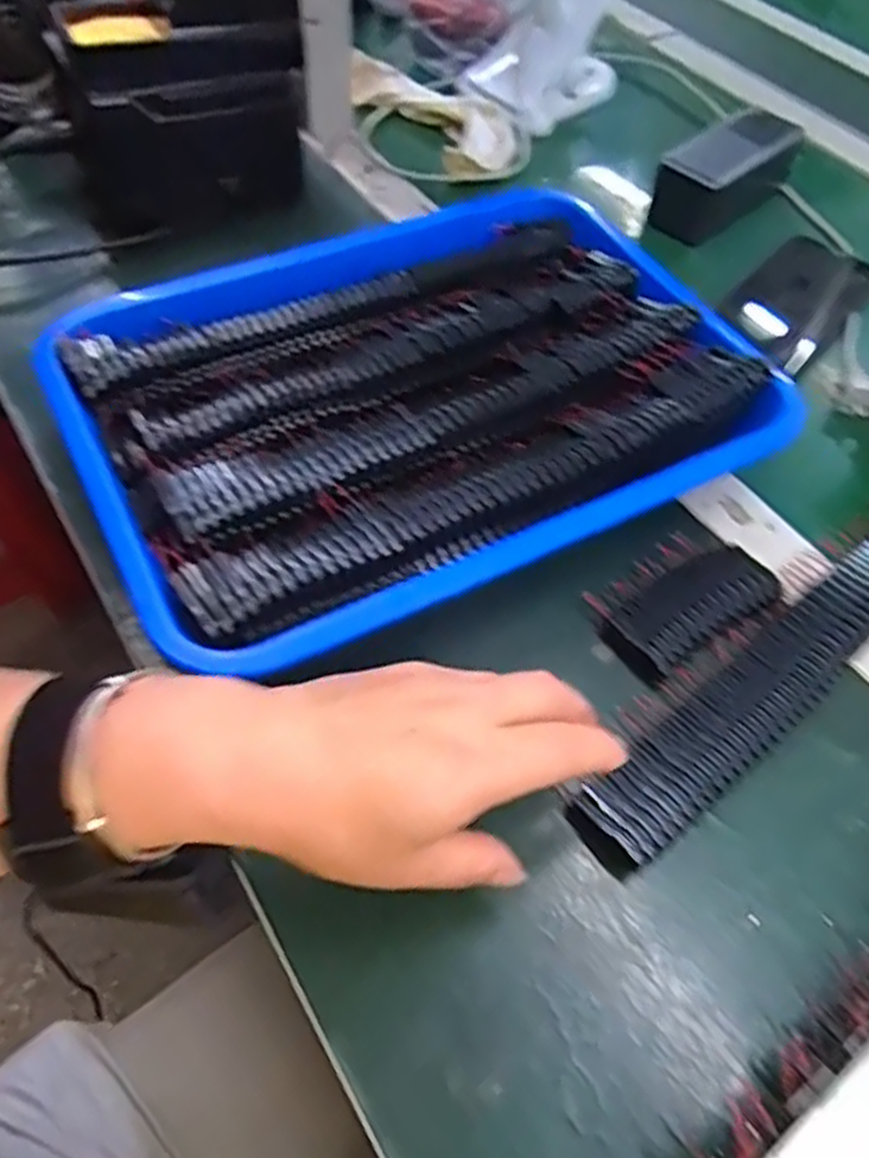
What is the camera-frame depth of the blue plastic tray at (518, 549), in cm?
44.8
